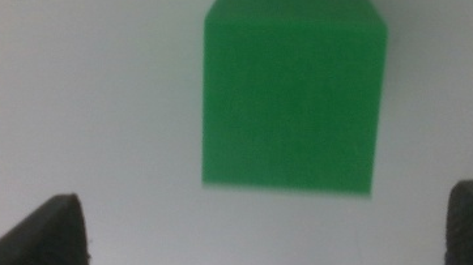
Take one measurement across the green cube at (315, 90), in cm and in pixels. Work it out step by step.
Physical size ≈ 4.6 cm
Edge pixels: (204, 83), (380, 95)
Size in the image = √((380 − 204)² + (95 − 83)²) = 176 px
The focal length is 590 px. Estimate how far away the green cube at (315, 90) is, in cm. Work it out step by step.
Distance = focal length × physical size ÷ size in the image = 590 × 4.6 ÷ 176 = 15.4 cm
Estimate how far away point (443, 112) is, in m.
0.211
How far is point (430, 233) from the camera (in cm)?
22.6
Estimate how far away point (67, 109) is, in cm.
21.8
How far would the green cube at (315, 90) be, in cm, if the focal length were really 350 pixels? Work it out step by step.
Distance = focal length × physical size ÷ size in the image = 350 × 4.6 ÷ 176 = 9.1 cm
